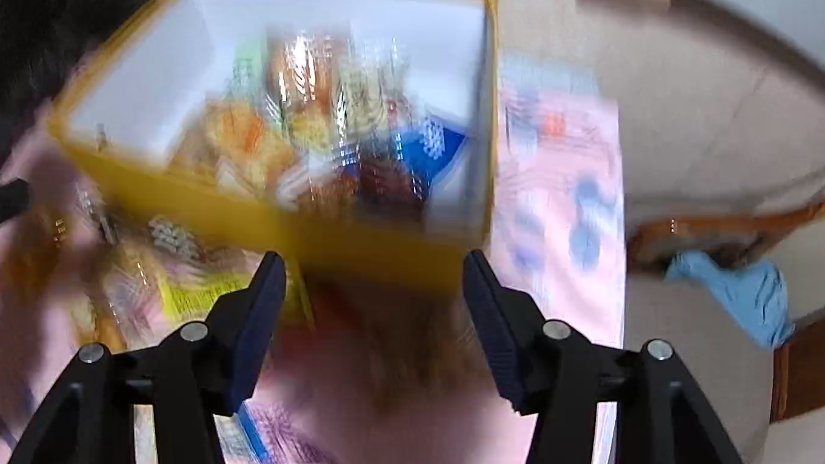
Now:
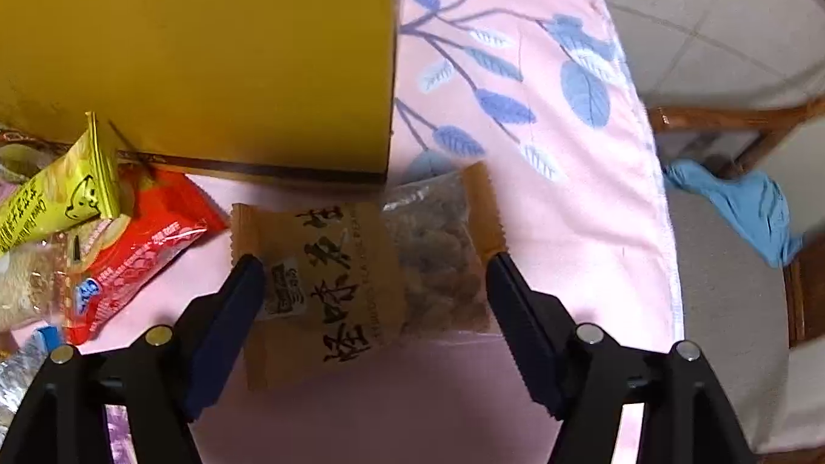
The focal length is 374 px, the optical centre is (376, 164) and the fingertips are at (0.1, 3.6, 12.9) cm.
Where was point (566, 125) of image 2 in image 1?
[565, 274]
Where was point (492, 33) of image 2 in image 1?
[529, 196]
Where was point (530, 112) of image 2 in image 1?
[542, 263]
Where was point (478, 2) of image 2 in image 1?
[525, 167]
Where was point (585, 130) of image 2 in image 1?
[577, 277]
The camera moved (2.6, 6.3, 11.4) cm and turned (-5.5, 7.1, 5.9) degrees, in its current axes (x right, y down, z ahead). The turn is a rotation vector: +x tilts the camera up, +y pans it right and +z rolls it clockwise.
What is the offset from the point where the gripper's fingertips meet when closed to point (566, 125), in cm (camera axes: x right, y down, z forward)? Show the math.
Same point in image 1: (565, 274)
Lens distortion: too large to triangulate
Depth by eye ≈ 16.5 cm
Right of the camera ≈ 9.3 cm
Down from the camera ≈ -1.9 cm
From the fingertips = (right, down, depth) - fingertips = (9.3, -1.9, 16.5) - (0.1, 3.6, 12.9) = (9.2, -5.5, 3.6) cm
Between the fingers? no
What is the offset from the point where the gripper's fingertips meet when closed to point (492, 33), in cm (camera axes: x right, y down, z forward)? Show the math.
Same point in image 1: (529, 196)
Lens distortion: too large to triangulate
Depth by eye ≈ 19.9 cm
Right of the camera ≈ 6.7 cm
Down from the camera ≈ -7.6 cm
From the fingertips = (right, down, depth) - fingertips = (6.7, -7.6, 19.9) - (0.1, 3.6, 12.9) = (6.6, -11.2, 7.0) cm
Between the fingers? no
